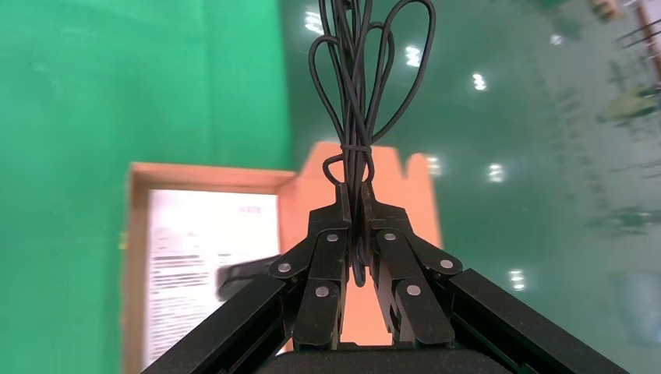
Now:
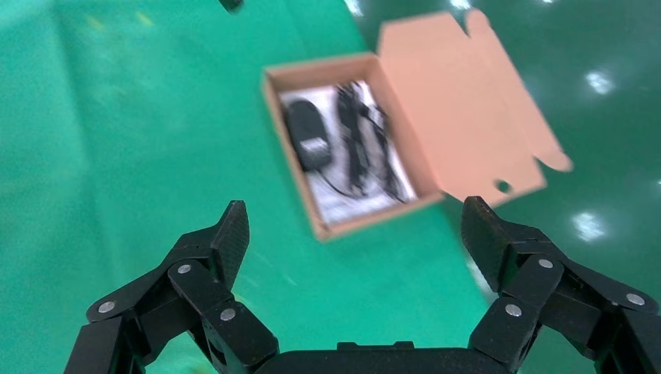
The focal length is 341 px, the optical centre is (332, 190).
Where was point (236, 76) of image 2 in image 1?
[92, 144]
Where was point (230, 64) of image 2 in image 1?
[89, 122]
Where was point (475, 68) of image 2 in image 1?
hidden
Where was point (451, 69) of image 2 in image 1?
hidden
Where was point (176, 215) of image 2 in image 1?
out of view
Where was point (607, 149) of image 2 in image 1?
hidden
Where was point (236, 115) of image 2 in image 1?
[67, 206]
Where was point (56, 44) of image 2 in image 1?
out of view
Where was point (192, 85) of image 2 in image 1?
[5, 141]
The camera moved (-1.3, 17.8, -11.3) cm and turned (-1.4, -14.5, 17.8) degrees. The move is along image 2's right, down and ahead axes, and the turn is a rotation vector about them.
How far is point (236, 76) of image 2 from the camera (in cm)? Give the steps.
Same point in image 1: (92, 144)
Lens distortion: small
Without the rotation = (92, 144) rotated by (1.4, 14.5, -17.8) degrees = (199, 196)
Parallax in y = 196 − 76 = 120 px
Pixels from centre = 196 − 190 = 6 px
Depth = (focal length × move down − pixels from centre × move ahead) ÷ parallax = (341 × 17.8 − 6 × (-11.3)) ÷ 120 = (6069.8 − (-67.8)) ÷ 120 = 6137.6 ÷ 120 = 51.1 cm
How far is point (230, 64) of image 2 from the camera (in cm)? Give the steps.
Same point in image 1: (89, 122)
Lens distortion: small
Without the rotation = (89, 122) rotated by (1.4, 14.5, -17.8) degrees = (191, 178)
Parallax in y = 178 − 64 = 114 px
Pixels from centre = 178 − 190 = -12 px
Depth = (focal length × move down − pixels from centre × move ahead) ÷ parallax = (341 × 17.8 − (-12) × (-11.3)) ÷ 114 = (6069.8 − 135.6) ÷ 114 = 5934.2 ÷ 114 = 52.1 cm
